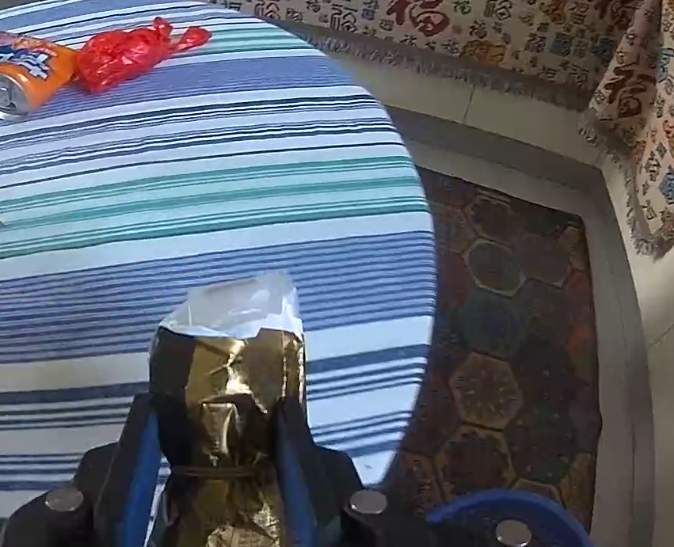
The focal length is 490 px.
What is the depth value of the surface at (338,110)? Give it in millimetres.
~320 mm
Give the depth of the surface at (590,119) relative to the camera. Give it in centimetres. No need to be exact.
~77 cm
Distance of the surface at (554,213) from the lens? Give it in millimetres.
~971 mm
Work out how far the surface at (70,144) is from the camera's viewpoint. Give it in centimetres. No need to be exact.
~26 cm
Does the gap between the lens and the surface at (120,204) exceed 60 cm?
No
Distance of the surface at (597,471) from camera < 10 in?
No
